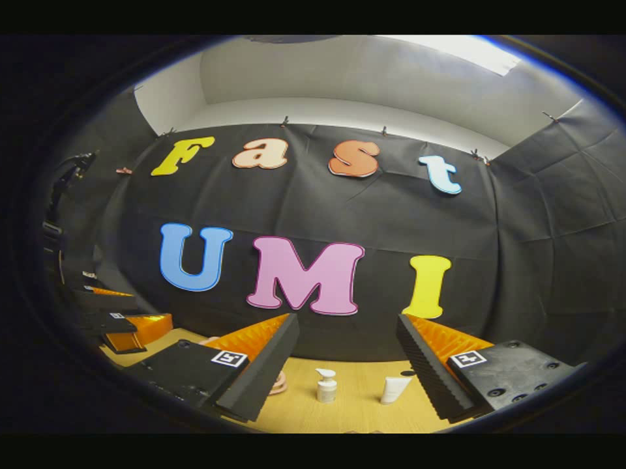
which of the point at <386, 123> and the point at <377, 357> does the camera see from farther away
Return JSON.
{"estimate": "point at <386, 123>"}

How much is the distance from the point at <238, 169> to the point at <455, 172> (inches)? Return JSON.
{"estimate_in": 36.6}

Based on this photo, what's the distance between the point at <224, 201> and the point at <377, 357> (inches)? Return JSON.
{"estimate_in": 35.6}

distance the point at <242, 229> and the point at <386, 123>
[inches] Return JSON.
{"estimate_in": 39.5}

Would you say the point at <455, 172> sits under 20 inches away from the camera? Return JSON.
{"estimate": false}

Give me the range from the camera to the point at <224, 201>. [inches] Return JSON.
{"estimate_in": 27.5}

